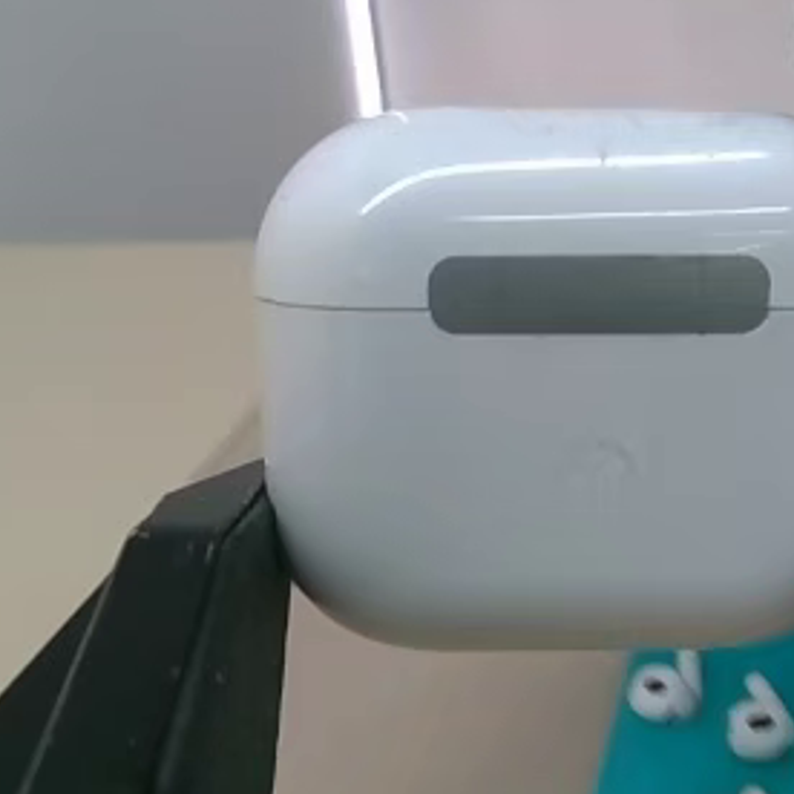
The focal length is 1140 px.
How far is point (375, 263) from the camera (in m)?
0.082
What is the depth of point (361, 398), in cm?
8.4
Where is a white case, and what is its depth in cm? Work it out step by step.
Location: (585, 349)
Edge pixels: (582, 113), (582, 645)
Apparent size = 645 − 113 = 532 px
Real size ≈ 4.1 cm
Depth = focal length × real size / apparent size = 1140 × 4.1 / 532 = 8.8 cm
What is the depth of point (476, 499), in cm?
8.5
